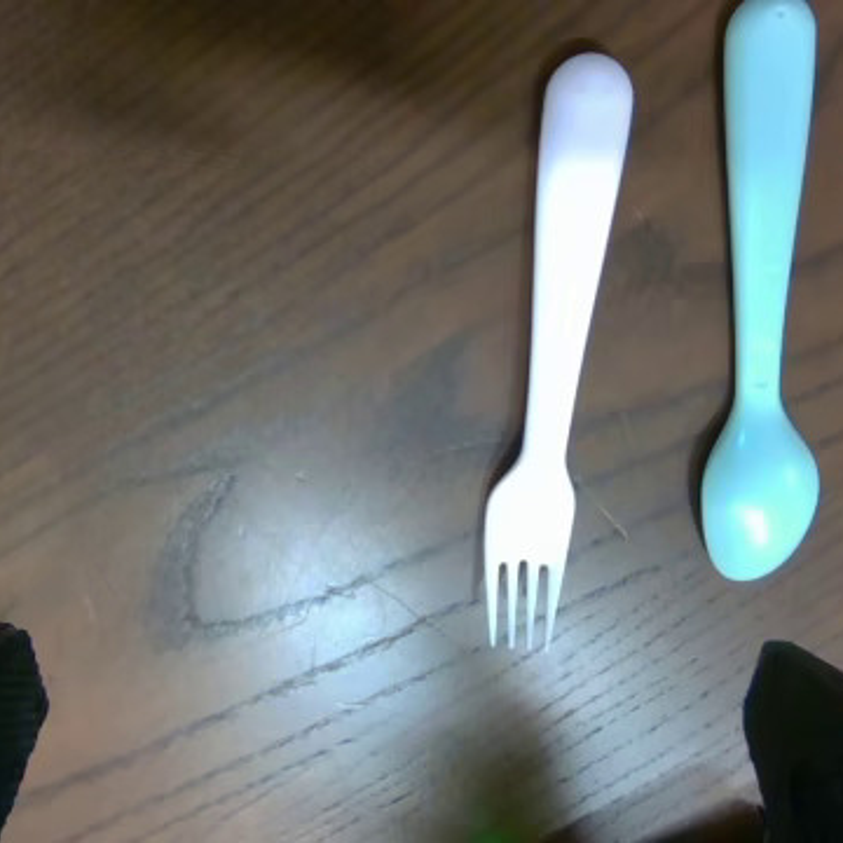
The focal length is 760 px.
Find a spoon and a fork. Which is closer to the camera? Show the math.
Spoon: at (759, 481), depth ≈ 21.1 cm
Fork: at (588, 92), depth ≈ 18.4 cm
Depths: 18.4 < 21.1
Closer to the camera: fork
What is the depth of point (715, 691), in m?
0.242
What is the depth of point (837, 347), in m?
0.211
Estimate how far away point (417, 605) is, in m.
0.231
